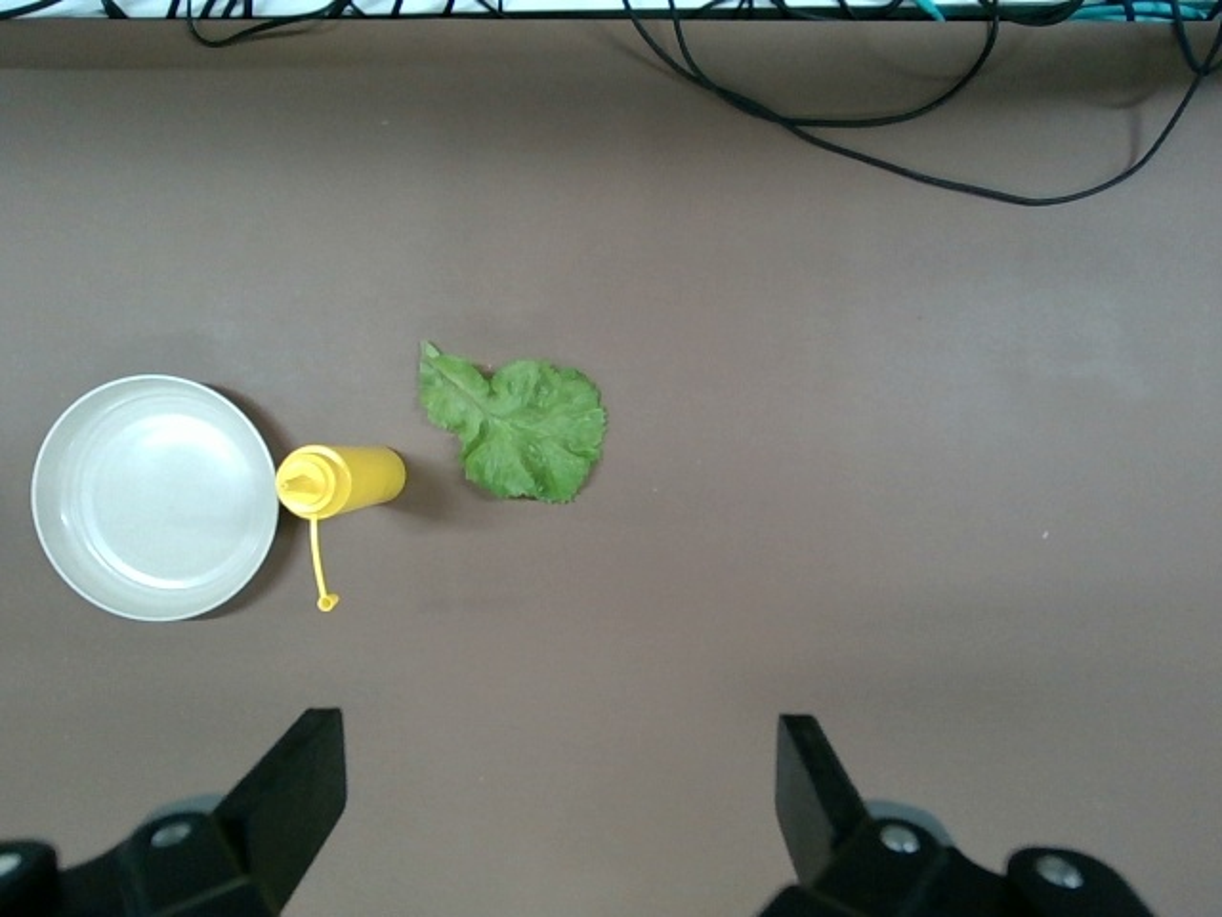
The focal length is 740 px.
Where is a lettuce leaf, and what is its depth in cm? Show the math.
Location: (514, 432)
Edge pixels: (427, 413), (602, 442)
Apparent size = sqrt((602 - 427)**2 + (442 - 413)**2) = 177 px
Physical size ~ 14.4 cm
Depth = focal length * physical size / apparent size = 740 * 14.4 / 177 = 60.2 cm
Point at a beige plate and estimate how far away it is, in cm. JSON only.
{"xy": [153, 495], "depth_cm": 60.5}
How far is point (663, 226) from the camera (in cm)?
60.5
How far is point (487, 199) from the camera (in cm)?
60.4
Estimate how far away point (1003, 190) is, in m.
0.603
